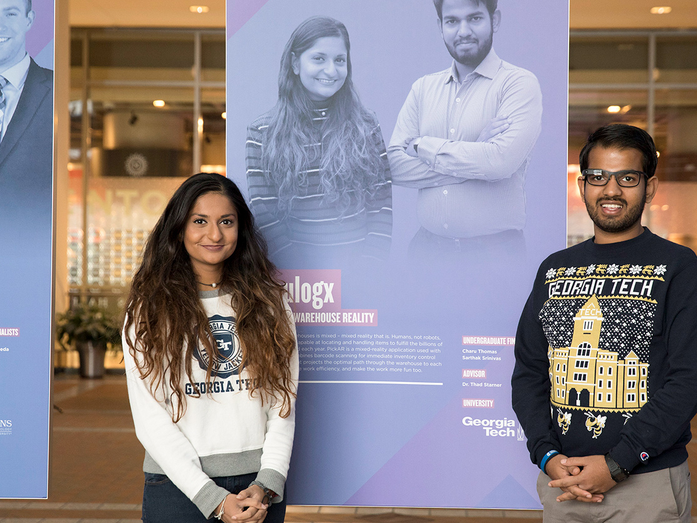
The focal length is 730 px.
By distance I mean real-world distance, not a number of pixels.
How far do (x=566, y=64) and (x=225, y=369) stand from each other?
173 cm

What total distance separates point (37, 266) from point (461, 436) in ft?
6.06

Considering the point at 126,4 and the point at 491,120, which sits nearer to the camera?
the point at 491,120

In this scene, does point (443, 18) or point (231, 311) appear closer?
point (231, 311)

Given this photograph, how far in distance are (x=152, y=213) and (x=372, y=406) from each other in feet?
28.3

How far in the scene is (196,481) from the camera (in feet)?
6.88

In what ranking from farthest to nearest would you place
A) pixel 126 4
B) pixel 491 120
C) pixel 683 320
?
pixel 126 4, pixel 491 120, pixel 683 320

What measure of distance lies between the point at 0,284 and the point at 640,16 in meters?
9.29

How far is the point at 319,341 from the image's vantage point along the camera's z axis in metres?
2.90

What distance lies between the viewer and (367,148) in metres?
2.90

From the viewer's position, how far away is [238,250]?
248 cm

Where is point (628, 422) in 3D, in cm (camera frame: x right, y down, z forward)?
(80, 46, 210)

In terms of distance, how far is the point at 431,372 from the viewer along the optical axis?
2.89 metres

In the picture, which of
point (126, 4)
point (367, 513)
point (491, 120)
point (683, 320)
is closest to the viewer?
point (683, 320)

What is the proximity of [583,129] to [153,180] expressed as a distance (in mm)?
6322

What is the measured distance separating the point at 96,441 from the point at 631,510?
18.6 ft

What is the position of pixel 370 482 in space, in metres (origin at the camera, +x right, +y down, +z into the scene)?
(0.09, 0.88, 2.92)

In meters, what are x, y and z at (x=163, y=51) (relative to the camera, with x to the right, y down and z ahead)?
(-2.73, -3.10, 10.78)

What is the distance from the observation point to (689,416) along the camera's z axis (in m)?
2.06

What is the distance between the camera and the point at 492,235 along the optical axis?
9.42 feet

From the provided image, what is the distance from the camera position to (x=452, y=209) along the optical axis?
287 centimetres

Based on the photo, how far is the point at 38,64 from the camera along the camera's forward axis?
9.90 ft

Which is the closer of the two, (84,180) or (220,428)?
(220,428)
